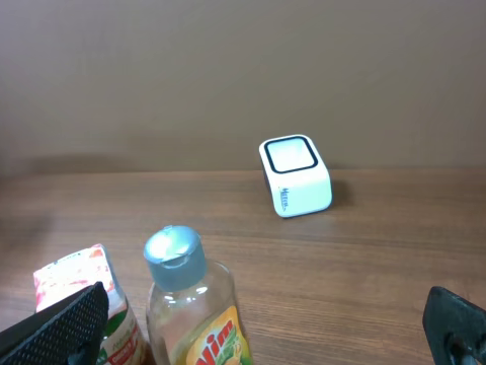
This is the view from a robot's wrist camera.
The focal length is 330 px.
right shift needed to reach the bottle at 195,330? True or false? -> False
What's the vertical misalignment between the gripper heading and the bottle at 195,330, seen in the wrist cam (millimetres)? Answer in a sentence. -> In the end effector frame, the vertical misalignment between the approach axis and the bottle at 195,330 is 83 mm down.
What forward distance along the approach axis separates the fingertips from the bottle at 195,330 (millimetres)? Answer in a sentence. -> The approach depth from the fingertips to the bottle at 195,330 is about 62 mm.
